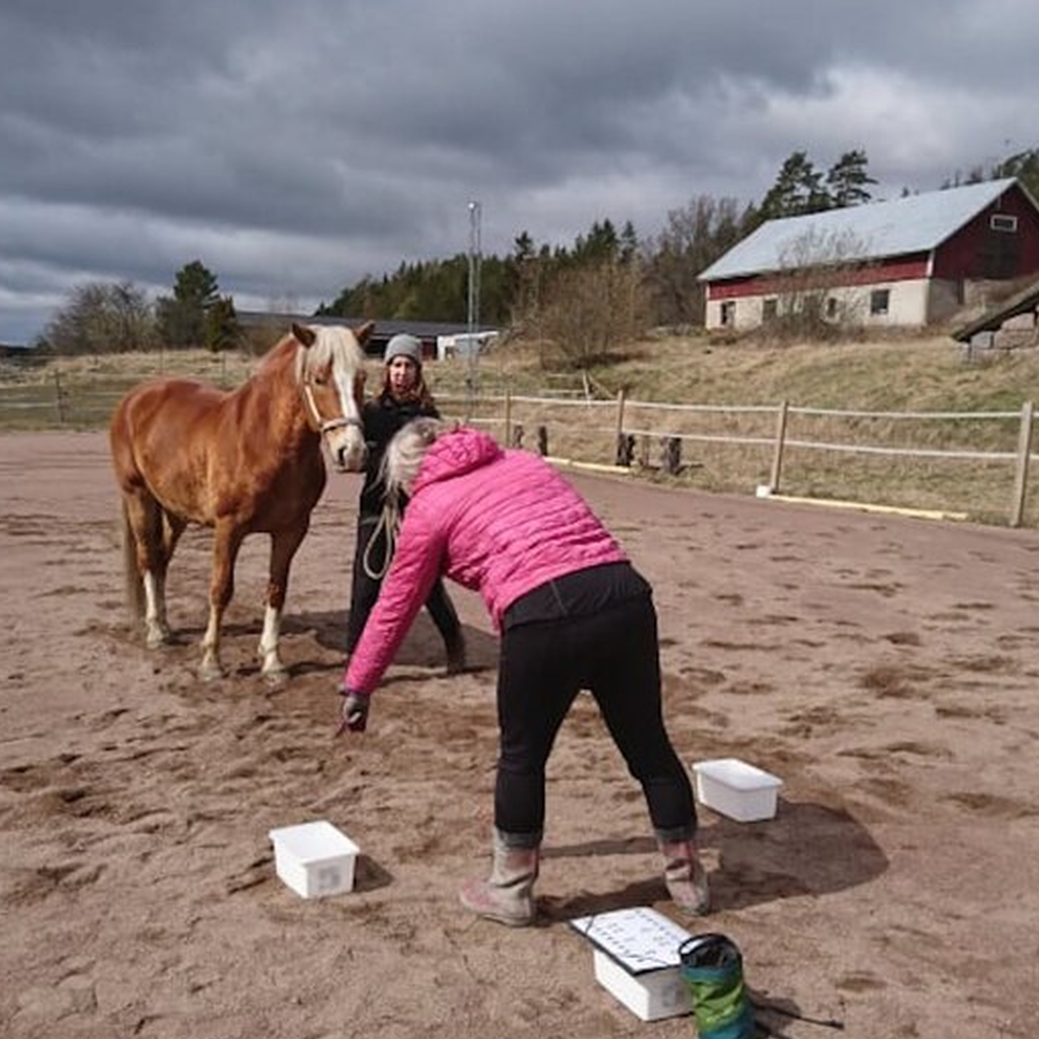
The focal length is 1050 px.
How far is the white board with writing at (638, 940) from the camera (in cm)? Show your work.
Edges: (588, 915), (672, 969)
Real span ≈ 25.8 cm
Span in the image = sqrt((672 - 588)^2 + (969 - 915)^2) = 100 px
Distance = focal length * real span / span in the image = 1050 * 25.8 / 100 = 270.9 cm
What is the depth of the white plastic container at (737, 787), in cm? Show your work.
Edges: (691, 772), (779, 803)
Real span ≈ 34.0 cm
Span in the image = sqrt((779 - 691)^2 + (803 - 772)^2) = 93 px
Distance = focal length * real span / span in the image = 1050 * 34.0 / 93 = 383.9 cm
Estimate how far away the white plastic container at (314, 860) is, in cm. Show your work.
Edges: (271, 852), (360, 852)
Real span ≈ 27.2 cm
Span in the image = 360 - 271 = 89 px
Distance = focal length * real span / span in the image = 1050 * 27.2 / 89 = 320.9 cm
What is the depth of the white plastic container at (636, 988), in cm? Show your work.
Edges: (594, 979), (689, 994)
Real span ≈ 23.9 cm
Span in the image = sqrt((689 - 594)^2 + (994 - 979)^2) = 96 px
Distance = focal length * real span / span in the image = 1050 * 23.9 / 96 = 261.4 cm
